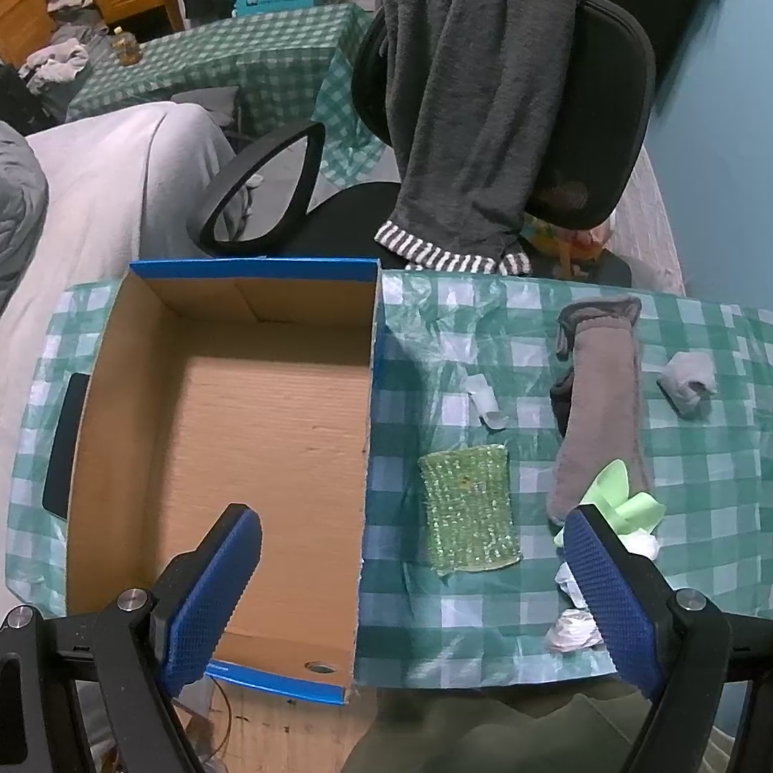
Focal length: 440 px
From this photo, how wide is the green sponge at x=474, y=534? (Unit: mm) It measures about 70 mm.
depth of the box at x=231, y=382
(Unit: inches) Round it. Its depth is about 16 in.
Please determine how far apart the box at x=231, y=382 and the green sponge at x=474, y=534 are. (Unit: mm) Around 261 mm.
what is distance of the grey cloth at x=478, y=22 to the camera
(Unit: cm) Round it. The grey cloth at x=478, y=22 sits about 43 cm away.
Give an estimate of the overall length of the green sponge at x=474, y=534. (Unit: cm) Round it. close to 11 cm
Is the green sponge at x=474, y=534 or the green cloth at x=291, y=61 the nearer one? Looks like the green sponge.
